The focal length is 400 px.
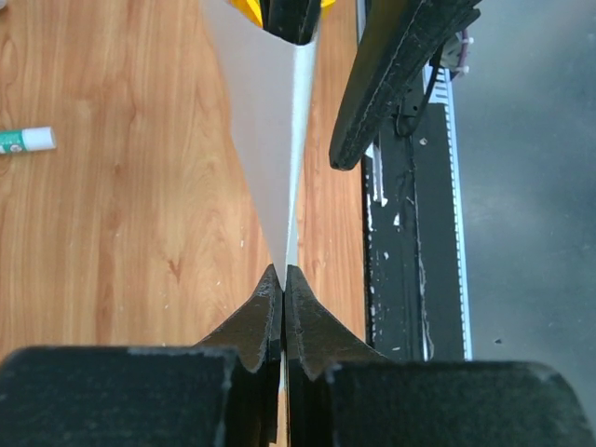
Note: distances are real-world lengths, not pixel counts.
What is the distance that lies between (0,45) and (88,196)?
162mm

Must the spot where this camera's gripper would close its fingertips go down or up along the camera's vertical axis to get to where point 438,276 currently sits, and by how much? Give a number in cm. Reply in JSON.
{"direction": "down", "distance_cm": 4.3}

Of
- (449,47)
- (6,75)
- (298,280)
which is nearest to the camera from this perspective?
(298,280)

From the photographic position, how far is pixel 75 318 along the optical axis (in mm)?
356

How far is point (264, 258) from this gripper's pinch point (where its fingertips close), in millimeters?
272

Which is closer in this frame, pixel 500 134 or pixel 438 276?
pixel 438 276

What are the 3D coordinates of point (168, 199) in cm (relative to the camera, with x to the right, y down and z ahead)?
(-12.9, -2.3, 39.6)

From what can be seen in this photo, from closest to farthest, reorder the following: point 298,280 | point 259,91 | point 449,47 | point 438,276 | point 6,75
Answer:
point 259,91, point 298,280, point 6,75, point 438,276, point 449,47

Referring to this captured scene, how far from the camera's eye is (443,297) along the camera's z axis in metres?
0.477

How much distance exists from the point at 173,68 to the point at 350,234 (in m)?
0.258

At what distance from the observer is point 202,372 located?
3.3cm

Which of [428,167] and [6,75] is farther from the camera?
[428,167]

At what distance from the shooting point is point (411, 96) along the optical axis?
49.3 cm

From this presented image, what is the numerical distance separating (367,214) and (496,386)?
437 mm

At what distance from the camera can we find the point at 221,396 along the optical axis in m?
0.031

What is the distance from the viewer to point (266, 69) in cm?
9.1

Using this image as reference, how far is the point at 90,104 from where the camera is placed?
38.5cm

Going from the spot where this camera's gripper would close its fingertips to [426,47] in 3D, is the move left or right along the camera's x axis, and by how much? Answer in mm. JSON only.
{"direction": "right", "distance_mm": 33}

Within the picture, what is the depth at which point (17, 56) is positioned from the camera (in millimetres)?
369

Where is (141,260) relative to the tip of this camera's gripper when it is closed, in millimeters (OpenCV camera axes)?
(-145, 16, 231)

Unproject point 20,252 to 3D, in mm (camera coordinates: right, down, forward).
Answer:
(-248, 26, 349)

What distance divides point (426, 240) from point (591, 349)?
0.288 m

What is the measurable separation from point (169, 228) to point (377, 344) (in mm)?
255

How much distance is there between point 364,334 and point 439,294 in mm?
105

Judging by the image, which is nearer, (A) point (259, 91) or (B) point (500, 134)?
(A) point (259, 91)

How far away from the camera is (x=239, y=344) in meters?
0.078

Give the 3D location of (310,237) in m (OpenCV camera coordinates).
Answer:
(0.013, 0.015, 0.438)
